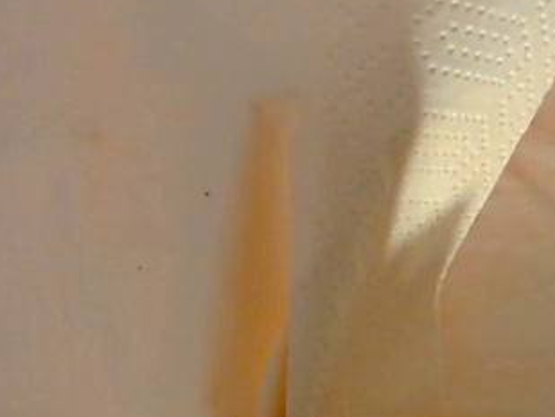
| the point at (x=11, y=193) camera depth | 12.5 centimeters |
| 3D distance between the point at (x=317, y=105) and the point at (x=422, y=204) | 2.1 centimeters |
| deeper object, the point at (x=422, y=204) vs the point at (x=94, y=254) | The point at (x=94, y=254) |
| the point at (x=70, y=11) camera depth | 11.9 centimeters |
